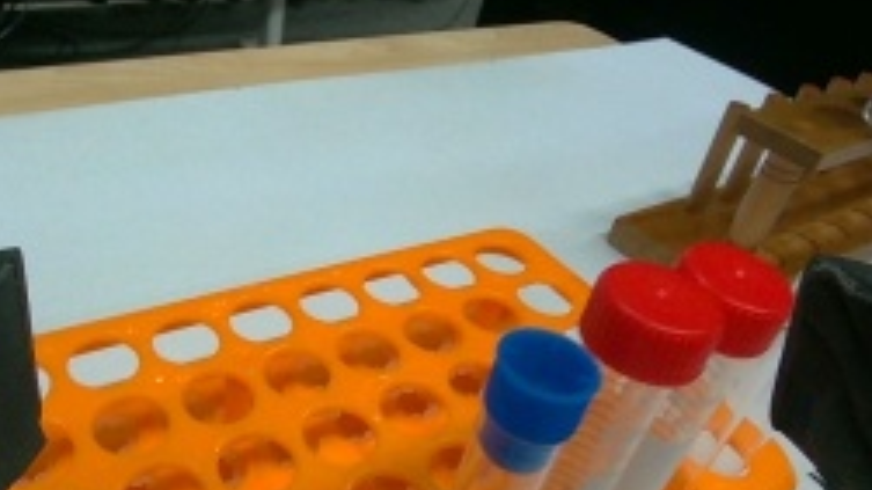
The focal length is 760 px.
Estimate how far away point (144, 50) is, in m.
1.973
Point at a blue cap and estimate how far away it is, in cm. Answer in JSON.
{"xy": [547, 370], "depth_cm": 11.4}
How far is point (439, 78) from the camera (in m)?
0.501
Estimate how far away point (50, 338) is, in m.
0.197
